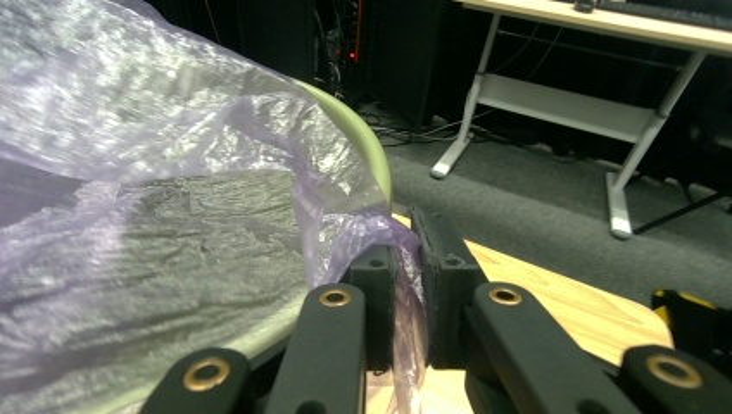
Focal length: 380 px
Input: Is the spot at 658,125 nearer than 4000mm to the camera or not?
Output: yes
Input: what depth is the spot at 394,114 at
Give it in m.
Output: 1.922m
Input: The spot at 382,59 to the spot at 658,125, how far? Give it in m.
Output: 1.235m
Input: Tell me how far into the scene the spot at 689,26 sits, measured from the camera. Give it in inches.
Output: 47.1in
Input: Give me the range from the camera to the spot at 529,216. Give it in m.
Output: 1.545m
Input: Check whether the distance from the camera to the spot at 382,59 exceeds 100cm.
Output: yes
